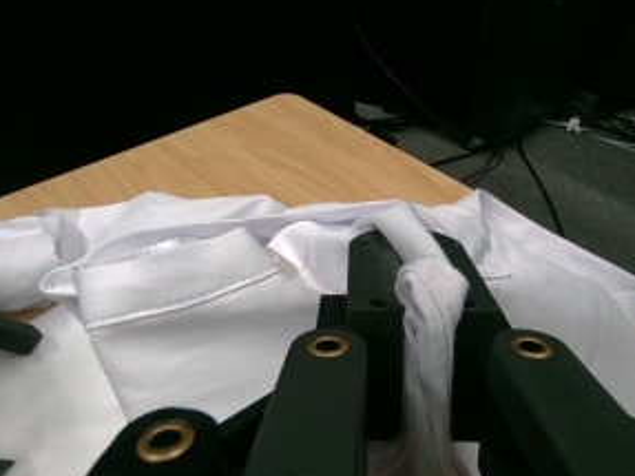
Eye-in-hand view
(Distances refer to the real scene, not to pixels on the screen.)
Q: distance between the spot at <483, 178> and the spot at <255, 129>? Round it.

about 1.1 m

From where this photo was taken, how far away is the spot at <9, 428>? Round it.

about 0.3 m

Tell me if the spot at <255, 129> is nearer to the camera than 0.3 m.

nope

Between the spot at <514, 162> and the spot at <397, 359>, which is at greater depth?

the spot at <514, 162>

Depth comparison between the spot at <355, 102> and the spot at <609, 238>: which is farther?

the spot at <355, 102>

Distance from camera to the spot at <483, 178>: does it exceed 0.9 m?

yep

